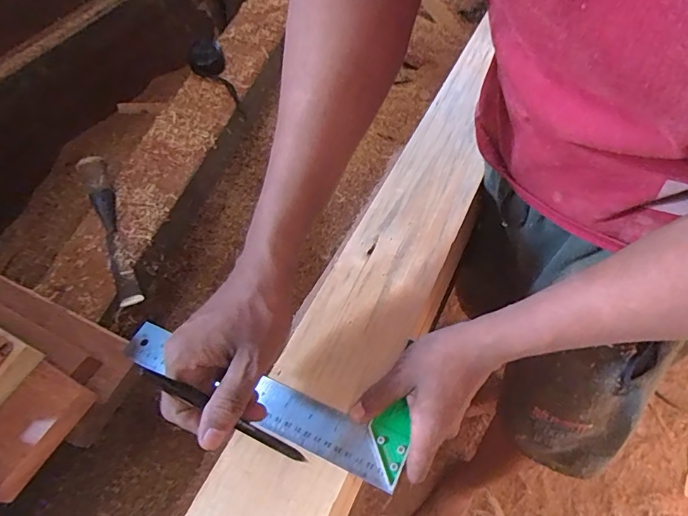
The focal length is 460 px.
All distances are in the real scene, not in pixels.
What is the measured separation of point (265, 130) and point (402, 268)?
0.64 metres

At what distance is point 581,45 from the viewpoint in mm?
227

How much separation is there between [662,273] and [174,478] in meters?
0.76

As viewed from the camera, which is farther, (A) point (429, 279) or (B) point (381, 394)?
(A) point (429, 279)

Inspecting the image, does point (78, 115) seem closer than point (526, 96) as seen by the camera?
No

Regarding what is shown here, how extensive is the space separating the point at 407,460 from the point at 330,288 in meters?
0.18

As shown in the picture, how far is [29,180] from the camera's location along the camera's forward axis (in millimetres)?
1203

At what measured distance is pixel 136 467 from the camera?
0.78 meters

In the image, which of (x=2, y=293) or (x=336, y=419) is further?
(x=2, y=293)

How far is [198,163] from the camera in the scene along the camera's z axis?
2.468 feet

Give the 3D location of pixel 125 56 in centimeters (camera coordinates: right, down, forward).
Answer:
(-63.1, -58.4, 136.7)

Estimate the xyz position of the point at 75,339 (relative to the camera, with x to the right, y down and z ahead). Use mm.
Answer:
(-297, 91, 527)

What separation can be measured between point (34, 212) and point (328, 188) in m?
1.19

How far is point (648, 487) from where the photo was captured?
97.5 cm

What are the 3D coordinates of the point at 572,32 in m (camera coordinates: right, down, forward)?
(0.116, -0.114, 0.227)

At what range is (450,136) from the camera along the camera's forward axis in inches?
22.93

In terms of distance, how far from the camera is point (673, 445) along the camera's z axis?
1.02m

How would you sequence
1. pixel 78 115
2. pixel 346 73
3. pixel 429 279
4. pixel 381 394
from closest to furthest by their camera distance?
1. pixel 346 73
2. pixel 381 394
3. pixel 429 279
4. pixel 78 115

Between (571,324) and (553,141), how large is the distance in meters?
0.14

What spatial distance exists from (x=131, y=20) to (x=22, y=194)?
1.903 feet

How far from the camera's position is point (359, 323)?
1.483 feet

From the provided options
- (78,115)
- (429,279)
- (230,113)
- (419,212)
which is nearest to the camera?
(429,279)

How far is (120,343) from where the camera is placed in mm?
543
